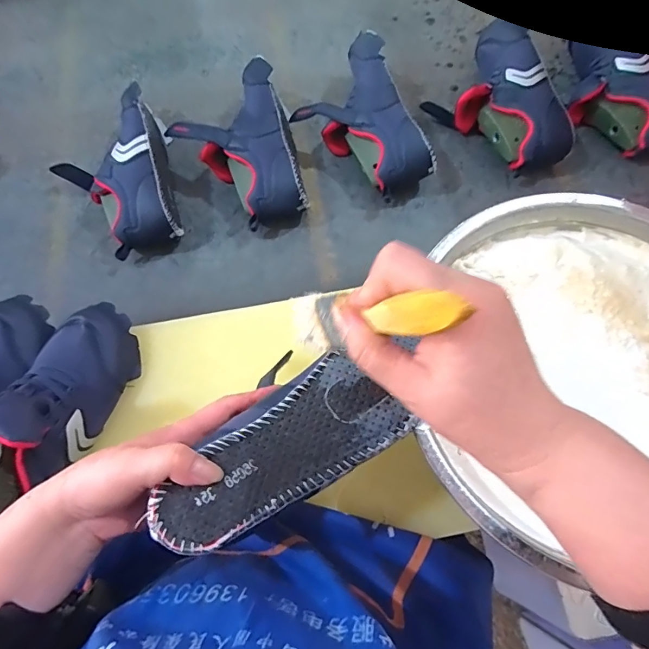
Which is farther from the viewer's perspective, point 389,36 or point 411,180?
point 389,36

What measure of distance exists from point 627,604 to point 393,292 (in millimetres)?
171

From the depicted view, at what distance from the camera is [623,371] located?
39.3 centimetres

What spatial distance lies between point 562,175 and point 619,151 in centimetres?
10.0

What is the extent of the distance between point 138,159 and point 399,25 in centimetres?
51.0

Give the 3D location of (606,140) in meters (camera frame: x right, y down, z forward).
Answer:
(0.424, -0.276, 0.640)

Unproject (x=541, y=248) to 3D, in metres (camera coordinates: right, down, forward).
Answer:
(0.225, -0.079, 0.441)

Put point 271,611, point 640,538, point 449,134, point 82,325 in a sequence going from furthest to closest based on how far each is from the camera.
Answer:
point 449,134, point 82,325, point 271,611, point 640,538

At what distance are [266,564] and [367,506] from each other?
4.37 inches

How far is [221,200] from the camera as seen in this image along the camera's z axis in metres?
0.60

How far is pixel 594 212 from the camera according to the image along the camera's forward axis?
424mm

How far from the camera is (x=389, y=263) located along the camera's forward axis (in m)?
0.20

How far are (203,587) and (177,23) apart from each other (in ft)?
2.74

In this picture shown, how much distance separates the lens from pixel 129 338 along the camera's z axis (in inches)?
17.99

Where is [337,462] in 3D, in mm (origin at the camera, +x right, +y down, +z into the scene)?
(9, 94, 291)

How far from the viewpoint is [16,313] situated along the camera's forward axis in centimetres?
45.2

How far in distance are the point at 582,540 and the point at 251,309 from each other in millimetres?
380

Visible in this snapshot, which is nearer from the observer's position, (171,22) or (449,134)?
(449,134)

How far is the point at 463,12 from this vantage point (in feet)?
2.42

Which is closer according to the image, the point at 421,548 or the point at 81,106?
the point at 421,548

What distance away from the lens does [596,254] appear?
1.427ft

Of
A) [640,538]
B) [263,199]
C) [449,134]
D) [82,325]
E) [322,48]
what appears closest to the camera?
[640,538]

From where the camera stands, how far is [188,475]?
0.27m
